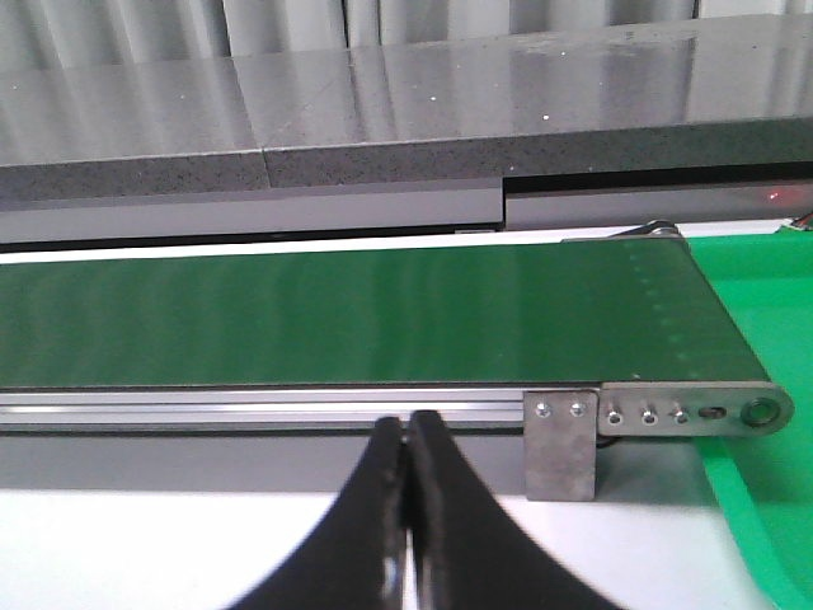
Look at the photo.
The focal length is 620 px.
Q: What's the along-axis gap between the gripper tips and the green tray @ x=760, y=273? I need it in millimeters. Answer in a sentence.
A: The fingertips would draw level with the green tray @ x=760, y=273 after a forward move of 336 mm.
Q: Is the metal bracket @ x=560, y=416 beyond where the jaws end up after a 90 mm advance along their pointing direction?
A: Yes
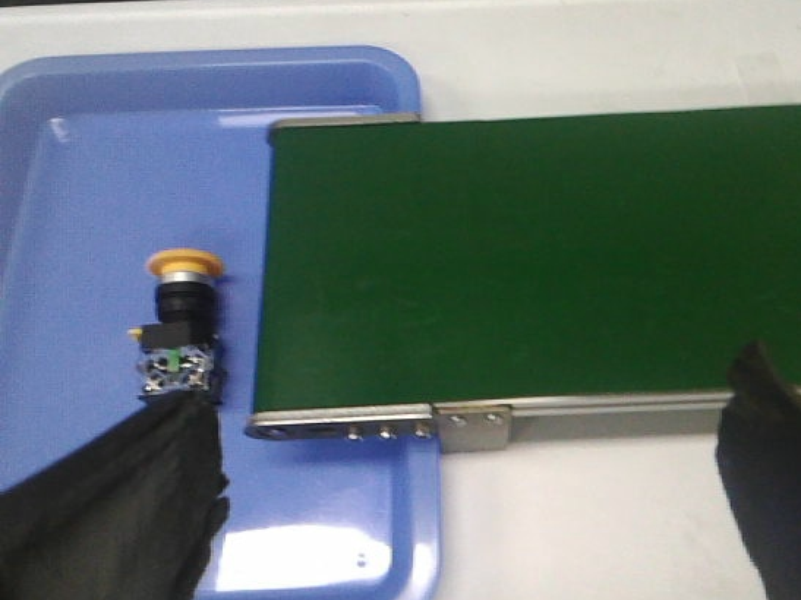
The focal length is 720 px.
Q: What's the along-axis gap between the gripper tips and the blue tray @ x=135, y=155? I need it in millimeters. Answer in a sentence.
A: The fingertips would draw level with the blue tray after a forward move of 341 mm.
